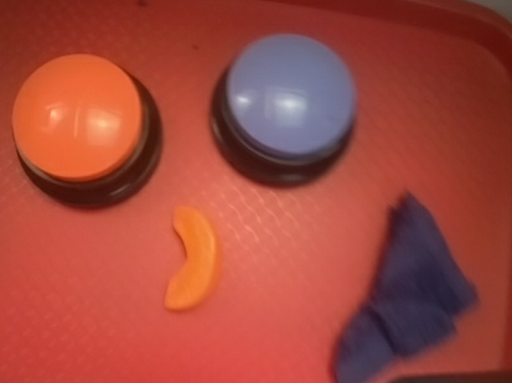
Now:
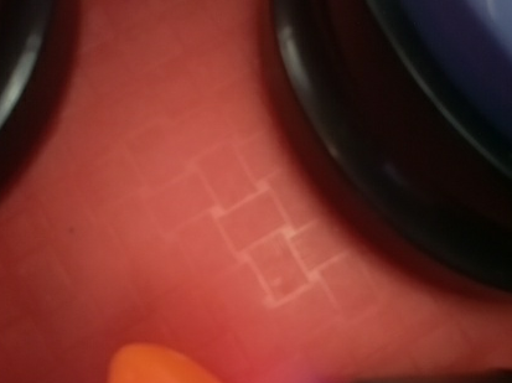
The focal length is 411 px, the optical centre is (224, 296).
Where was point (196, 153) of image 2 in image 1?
[199, 160]
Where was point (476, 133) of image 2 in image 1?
[253, 148]
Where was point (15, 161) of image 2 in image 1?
[153, 168]
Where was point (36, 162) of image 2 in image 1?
[158, 168]
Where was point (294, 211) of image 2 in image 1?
[226, 172]
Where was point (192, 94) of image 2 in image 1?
[196, 145]
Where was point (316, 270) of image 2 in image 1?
[234, 186]
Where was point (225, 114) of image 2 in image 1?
[205, 149]
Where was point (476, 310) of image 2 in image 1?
[279, 191]
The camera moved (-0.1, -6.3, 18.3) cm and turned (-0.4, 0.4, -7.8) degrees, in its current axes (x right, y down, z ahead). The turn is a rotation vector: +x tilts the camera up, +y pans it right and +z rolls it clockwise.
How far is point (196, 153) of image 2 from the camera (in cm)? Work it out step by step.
In image 1: (199, 160)
Lens distortion: small
Corrected for the turn = (199, 160) rotated by (0.4, -0.4, 7.8) degrees = (215, 154)
Disparity in x = 215 - 196 = 19 px
Pixels from centre = 215 - 224 = -9 px
Depth = (focal length · move right - pixels from centre · move ahead) / disparity = (411 · (-0.1) - (-9) · 18.3) / 19 = (-41.1 - (-164.7)) / 19 = 123.6 / 19 = 6.5 cm
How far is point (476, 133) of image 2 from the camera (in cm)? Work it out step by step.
In image 1: (253, 148)
Lens distortion: too large to triangulate
Depth by eye ≈ 4.1 cm
